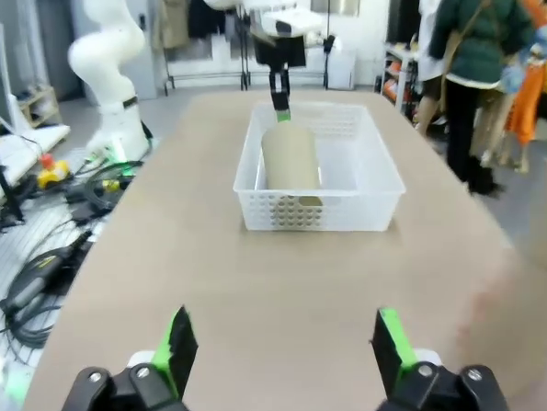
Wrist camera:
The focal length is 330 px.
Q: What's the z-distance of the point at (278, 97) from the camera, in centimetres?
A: 53.6 cm
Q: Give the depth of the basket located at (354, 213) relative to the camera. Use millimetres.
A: 415 mm
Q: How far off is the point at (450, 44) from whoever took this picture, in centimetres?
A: 156.3 cm
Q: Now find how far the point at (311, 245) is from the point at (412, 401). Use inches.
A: 13.5 in
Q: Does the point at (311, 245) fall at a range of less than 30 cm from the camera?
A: no
